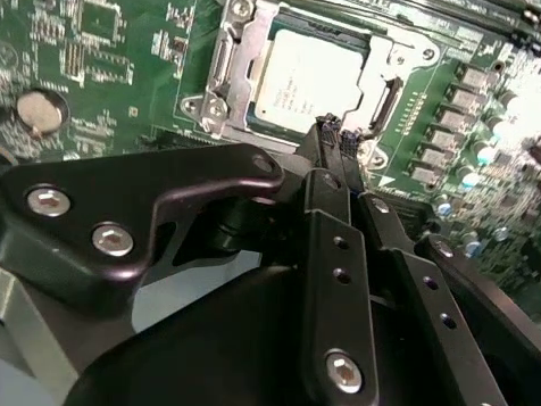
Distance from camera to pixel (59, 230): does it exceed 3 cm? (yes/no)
Yes
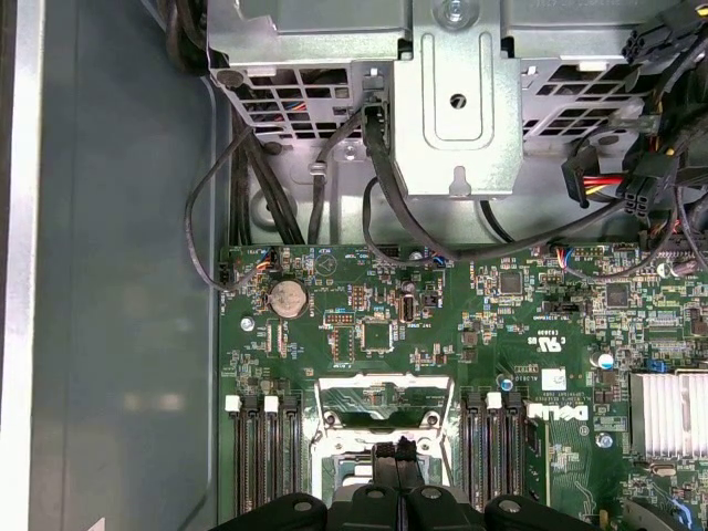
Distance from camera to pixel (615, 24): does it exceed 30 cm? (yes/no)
No
